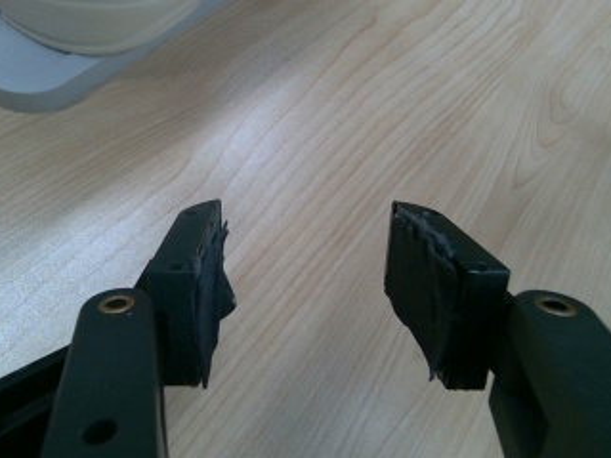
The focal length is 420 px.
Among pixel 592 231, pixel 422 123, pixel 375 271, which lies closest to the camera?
pixel 375 271

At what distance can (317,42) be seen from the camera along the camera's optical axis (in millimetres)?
226

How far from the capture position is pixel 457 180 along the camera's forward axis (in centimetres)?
23.3

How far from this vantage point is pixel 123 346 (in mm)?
60

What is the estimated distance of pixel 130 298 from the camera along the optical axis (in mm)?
71

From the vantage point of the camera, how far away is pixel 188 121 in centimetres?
17.6

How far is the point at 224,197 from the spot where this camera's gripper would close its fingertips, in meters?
0.069

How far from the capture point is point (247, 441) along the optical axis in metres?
0.143

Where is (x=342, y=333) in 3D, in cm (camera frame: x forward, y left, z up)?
(17.2, -1.5, -4.3)

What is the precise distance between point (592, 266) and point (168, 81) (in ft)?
0.835

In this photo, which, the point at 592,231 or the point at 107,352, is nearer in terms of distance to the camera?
the point at 107,352

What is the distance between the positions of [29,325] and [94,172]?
2.34 inches

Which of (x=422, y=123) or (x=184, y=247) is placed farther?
(x=422, y=123)

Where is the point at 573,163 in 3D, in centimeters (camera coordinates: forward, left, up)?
(28.5, -17.3, 4.3)

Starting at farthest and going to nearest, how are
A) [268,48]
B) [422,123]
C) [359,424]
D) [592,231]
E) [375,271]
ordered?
[592,231] > [422,123] > [268,48] > [375,271] > [359,424]

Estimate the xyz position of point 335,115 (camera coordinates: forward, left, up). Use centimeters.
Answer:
(21.3, -1.4, 5.8)

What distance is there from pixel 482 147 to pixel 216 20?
0.540ft

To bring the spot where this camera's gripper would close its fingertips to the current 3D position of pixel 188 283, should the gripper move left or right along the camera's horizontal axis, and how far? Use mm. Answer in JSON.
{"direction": "left", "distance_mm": 19}

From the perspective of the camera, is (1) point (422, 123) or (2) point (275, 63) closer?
(2) point (275, 63)

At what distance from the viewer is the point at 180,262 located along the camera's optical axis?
7.5 cm

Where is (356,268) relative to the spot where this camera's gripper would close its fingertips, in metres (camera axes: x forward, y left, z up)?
(0.072, -0.023, -0.010)

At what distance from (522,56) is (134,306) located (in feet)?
1.076

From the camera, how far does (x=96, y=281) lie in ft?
0.456

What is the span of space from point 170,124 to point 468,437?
183mm

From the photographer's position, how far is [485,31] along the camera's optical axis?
29.8 cm

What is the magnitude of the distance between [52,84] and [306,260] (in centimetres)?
12.0

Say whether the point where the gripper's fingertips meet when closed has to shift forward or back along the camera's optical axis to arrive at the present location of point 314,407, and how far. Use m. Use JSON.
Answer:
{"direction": "forward", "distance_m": 0.043}
